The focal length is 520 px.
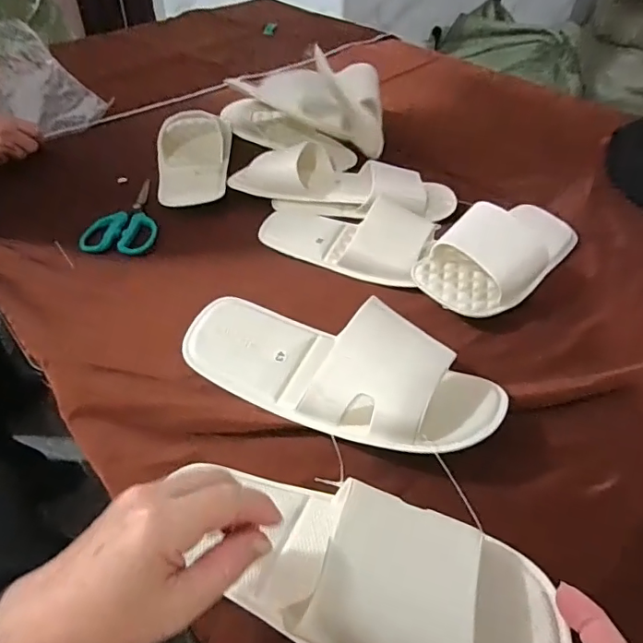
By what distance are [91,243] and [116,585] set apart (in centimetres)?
48.9

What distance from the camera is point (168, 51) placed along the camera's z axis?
120.1 cm

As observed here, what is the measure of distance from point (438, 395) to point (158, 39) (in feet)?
3.763

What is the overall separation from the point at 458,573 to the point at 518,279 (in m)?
0.341

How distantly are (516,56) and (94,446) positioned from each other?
6.319ft

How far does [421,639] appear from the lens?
257mm

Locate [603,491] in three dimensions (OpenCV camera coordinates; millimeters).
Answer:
(213, 130, 401)

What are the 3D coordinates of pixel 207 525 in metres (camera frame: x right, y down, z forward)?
(-0.055, 0.098, 0.242)

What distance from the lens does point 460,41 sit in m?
2.153

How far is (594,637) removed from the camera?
27.0cm

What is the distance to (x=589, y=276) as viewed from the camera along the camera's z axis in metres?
0.611

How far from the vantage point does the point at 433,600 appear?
0.876 ft

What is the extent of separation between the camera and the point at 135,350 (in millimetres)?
563

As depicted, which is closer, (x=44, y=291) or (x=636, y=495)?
(x=636, y=495)

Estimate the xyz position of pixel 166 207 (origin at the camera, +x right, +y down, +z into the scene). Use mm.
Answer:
(-204, -148, 686)

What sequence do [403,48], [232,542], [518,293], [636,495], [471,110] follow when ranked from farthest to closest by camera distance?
[403,48] → [471,110] → [518,293] → [636,495] → [232,542]

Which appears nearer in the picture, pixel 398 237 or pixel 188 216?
pixel 398 237

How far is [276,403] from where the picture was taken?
1.463 ft

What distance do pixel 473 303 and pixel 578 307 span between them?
127mm

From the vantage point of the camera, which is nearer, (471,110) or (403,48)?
(471,110)

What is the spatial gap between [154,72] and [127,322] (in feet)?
2.628

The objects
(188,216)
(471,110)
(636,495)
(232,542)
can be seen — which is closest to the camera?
(232,542)

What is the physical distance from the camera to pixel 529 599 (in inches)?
11.68
